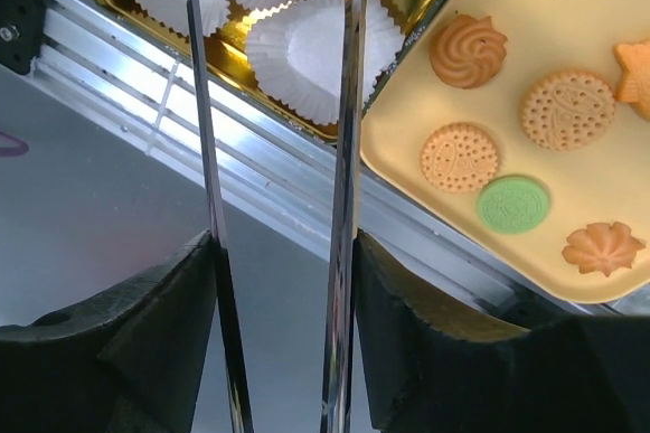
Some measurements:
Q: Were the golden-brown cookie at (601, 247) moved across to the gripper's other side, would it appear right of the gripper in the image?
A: No
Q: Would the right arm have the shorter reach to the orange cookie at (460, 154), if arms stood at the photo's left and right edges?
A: Yes
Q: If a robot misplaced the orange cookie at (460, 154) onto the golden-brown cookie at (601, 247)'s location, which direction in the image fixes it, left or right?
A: Left
